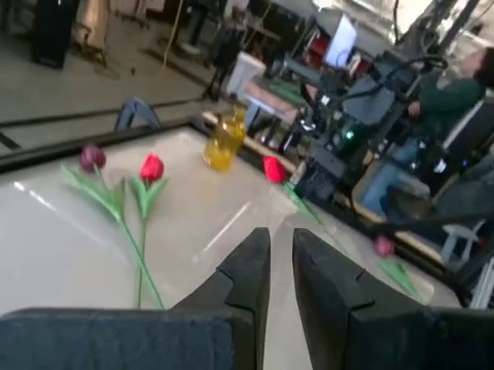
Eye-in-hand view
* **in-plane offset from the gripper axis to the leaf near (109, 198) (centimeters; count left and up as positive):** 20, -11
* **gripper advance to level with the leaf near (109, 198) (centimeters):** 30
